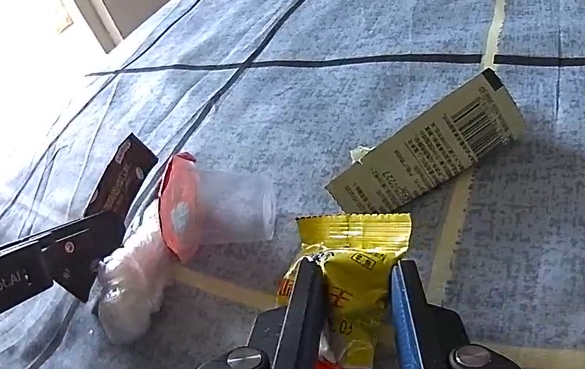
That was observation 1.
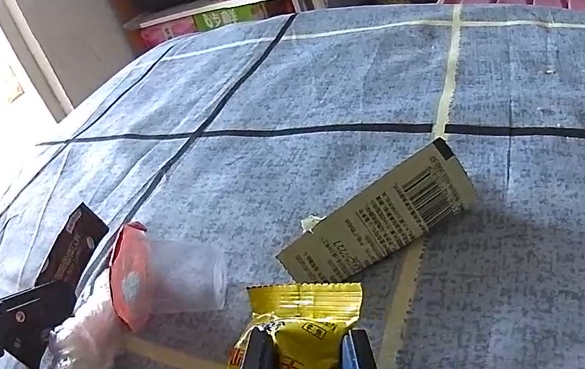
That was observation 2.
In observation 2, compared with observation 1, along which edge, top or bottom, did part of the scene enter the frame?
Top
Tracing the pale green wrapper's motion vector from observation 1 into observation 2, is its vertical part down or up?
Down
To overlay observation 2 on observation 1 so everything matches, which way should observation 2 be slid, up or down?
Up
